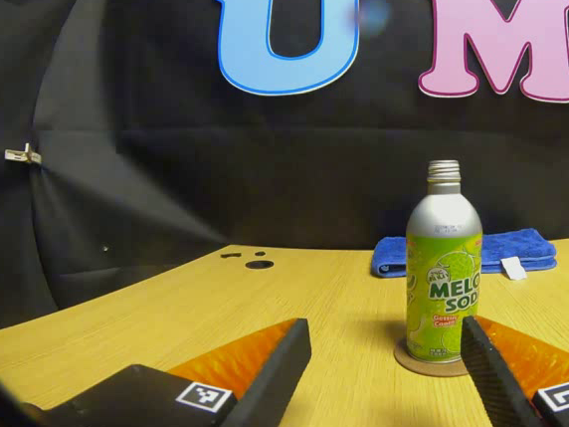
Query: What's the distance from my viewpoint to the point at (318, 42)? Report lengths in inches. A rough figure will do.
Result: 20 inches.
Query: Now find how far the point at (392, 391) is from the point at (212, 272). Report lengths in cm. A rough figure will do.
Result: Approximately 42 centimeters.
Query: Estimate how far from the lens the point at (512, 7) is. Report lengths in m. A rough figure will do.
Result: The point at (512, 7) sits about 0.37 meters away.
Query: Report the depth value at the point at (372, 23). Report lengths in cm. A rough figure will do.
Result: The camera is 47 centimeters from the point at (372, 23).
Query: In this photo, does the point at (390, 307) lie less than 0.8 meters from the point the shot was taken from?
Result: Yep
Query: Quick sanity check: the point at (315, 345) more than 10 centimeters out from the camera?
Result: Yep
